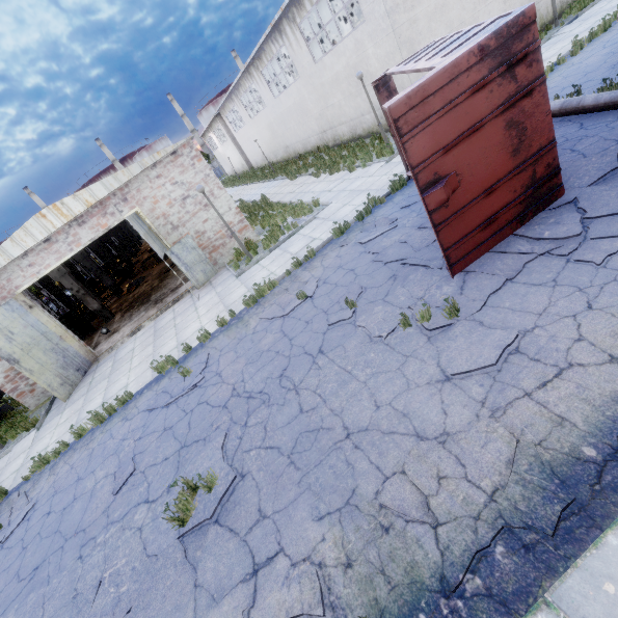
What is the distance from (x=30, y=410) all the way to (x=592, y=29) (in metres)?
26.8

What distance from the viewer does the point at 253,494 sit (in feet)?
15.8

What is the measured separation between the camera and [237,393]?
7.04m

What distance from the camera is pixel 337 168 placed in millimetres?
17676

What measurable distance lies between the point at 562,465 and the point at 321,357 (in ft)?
13.0

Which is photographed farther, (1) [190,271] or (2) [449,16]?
(2) [449,16]

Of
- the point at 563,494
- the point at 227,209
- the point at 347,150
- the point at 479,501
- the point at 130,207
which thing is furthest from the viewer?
the point at 347,150

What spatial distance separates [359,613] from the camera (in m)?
3.15

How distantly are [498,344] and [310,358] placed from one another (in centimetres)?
333

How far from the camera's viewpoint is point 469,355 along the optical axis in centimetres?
467

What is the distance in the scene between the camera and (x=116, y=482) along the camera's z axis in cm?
679

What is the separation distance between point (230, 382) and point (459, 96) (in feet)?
22.2

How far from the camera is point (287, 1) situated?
18.0 m

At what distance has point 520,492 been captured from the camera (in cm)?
322

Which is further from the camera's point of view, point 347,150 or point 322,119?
point 322,119

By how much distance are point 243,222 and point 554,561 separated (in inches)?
592

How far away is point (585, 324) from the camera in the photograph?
4.21 metres

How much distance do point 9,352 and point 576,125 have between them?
18.2 meters

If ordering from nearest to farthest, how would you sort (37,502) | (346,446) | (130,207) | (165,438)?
(346,446), (165,438), (37,502), (130,207)

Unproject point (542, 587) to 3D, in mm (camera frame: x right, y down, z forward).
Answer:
(1883, 2247, 2691)

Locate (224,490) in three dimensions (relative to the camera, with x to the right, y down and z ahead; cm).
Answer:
(-129, 277, 502)

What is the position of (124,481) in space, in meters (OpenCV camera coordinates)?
(-3.78, 3.52, 6.68)

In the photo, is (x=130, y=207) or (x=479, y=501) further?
(x=130, y=207)
